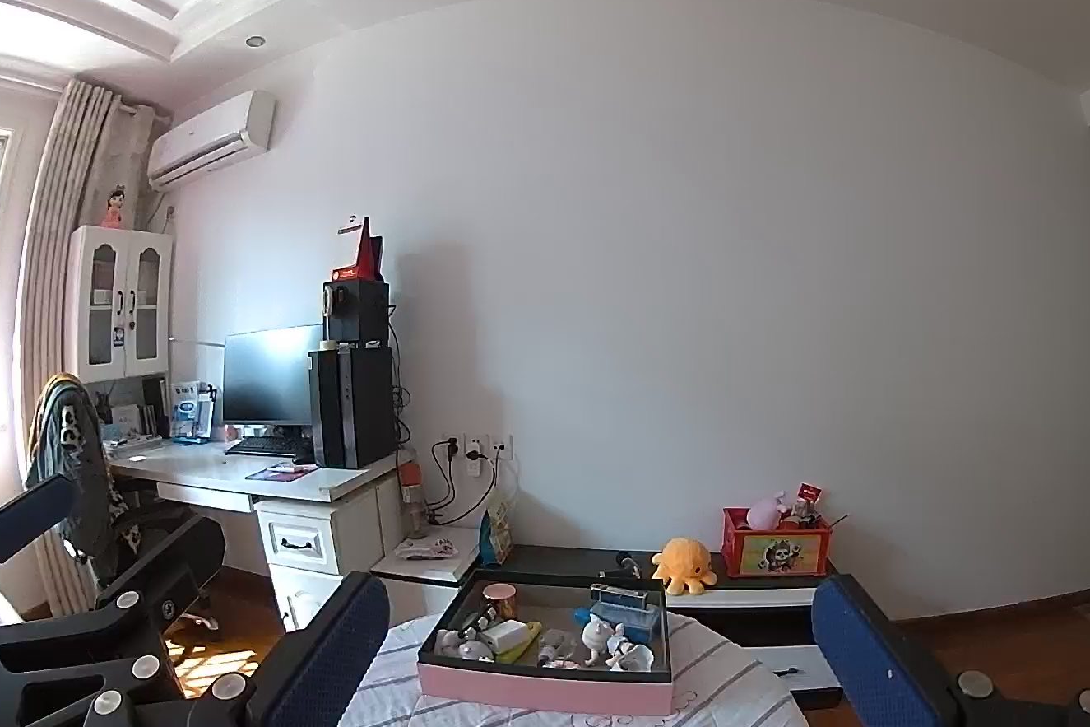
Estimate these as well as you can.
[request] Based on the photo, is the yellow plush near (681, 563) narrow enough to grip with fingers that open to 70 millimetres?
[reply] no
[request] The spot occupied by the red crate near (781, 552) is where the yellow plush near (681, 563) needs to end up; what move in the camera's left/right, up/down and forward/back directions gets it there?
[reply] right 336 millimetres, up 5 millimetres, forward 55 millimetres
